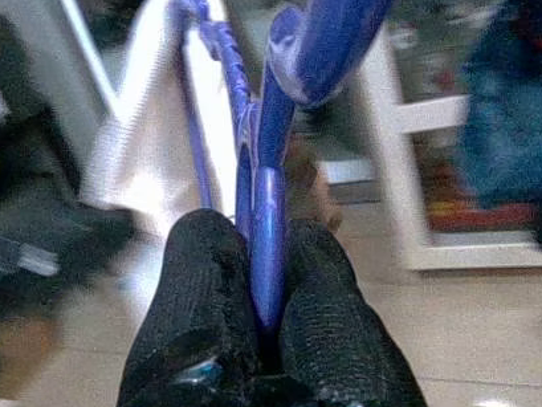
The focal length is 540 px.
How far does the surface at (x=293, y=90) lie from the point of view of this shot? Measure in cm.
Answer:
About 6.3cm.
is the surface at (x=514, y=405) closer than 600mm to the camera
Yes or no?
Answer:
No
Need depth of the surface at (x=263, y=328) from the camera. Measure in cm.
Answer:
Its depth is about 6.9cm.
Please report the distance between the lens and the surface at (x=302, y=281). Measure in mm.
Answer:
Somewhere near 72mm.
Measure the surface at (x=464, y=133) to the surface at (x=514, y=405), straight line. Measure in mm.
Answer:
Just about 658mm.
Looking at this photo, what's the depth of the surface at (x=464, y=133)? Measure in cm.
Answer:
Somewhere near 55.4cm.
